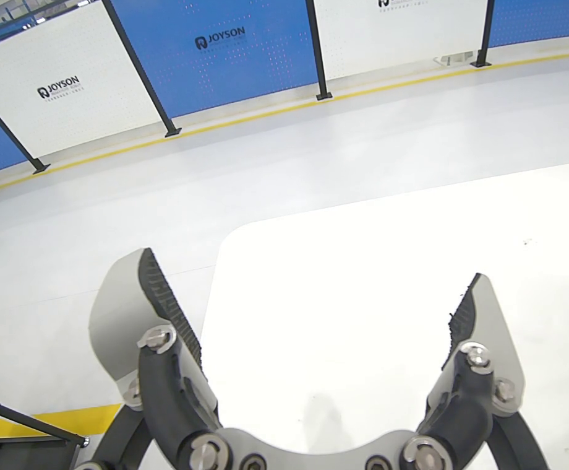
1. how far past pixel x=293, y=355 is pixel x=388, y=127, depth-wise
5.8 feet.
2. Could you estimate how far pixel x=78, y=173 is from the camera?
8.8 feet.
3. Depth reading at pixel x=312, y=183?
5.7 feet.
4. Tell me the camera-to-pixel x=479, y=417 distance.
0.2 feet.
